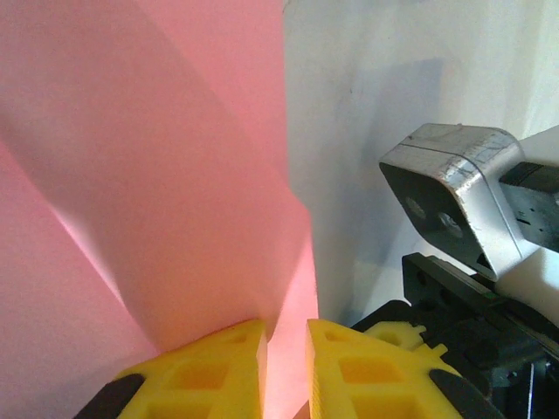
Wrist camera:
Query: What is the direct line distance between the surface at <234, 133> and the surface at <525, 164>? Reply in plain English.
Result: The surface at <234, 133> and the surface at <525, 164> sit about 73 millimeters from each other.
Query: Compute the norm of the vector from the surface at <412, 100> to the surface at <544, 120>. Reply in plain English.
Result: In the real scene, the surface at <412, 100> and the surface at <544, 120> are separated by 506 millimeters, point to point.
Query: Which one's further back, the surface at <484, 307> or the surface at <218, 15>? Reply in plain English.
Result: Depth comparison of the surface at <484, 307> and the surface at <218, 15>: the farther is the surface at <484, 307>.
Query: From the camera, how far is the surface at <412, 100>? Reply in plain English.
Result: The depth of the surface at <412, 100> is 183 millimeters.
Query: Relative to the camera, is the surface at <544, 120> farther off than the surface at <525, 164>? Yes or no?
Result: Yes
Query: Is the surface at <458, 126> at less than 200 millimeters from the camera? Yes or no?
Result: Yes
